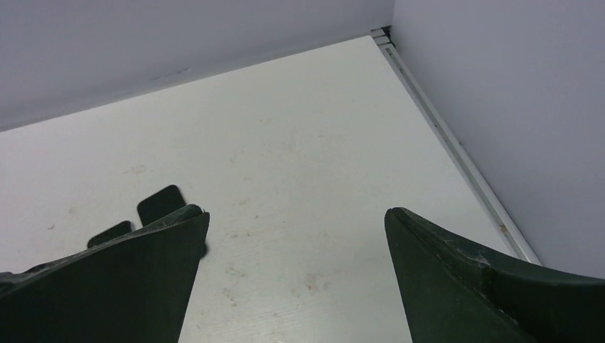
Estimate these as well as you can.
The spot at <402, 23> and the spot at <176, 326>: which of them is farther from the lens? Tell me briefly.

The spot at <402, 23>, I'd say.

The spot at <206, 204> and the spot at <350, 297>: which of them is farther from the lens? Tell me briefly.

The spot at <206, 204>, I'd say.

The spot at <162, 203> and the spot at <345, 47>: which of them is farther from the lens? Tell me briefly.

The spot at <345, 47>, I'd say.

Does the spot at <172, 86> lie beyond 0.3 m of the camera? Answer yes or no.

yes

